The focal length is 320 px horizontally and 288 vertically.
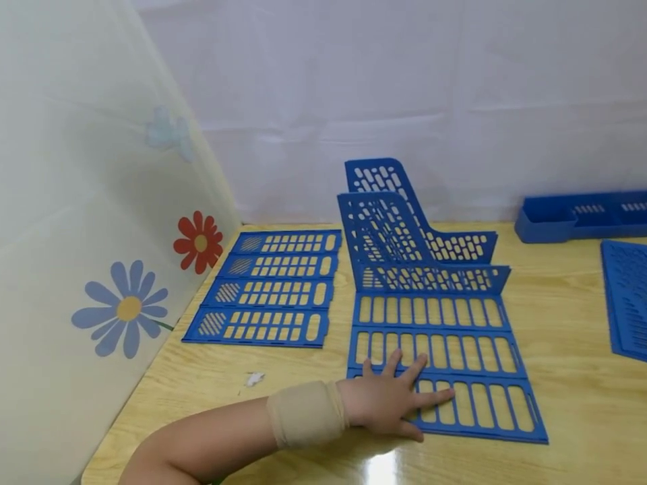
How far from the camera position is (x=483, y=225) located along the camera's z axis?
679 mm

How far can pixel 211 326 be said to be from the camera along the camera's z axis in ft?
1.963

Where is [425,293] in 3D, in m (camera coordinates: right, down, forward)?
(0.182, 0.101, 0.558)

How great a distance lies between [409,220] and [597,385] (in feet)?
1.109

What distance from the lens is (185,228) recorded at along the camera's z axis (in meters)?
0.657

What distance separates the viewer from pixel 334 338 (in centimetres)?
53.3

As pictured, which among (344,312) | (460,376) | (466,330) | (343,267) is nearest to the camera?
(460,376)

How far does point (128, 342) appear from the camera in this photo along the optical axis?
51.9 cm

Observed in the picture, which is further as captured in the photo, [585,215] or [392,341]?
[585,215]

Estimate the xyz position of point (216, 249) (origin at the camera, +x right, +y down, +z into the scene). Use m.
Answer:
(-0.248, 0.019, 0.744)

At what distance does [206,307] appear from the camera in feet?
2.080

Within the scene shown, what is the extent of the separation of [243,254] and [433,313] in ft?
1.448

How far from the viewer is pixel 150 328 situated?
0.570 meters

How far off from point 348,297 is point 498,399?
0.930 ft

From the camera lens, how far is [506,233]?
649 mm

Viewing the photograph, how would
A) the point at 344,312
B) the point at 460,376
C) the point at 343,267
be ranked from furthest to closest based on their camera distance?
1. the point at 343,267
2. the point at 344,312
3. the point at 460,376

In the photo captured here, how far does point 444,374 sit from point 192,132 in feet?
2.193

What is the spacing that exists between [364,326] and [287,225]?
365 mm

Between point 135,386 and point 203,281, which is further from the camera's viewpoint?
point 203,281

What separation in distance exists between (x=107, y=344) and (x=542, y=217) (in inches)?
30.16

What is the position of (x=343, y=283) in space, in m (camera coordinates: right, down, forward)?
(0.040, 0.089, 0.628)

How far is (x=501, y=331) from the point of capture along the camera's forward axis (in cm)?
48.3

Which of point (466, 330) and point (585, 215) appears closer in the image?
point (466, 330)
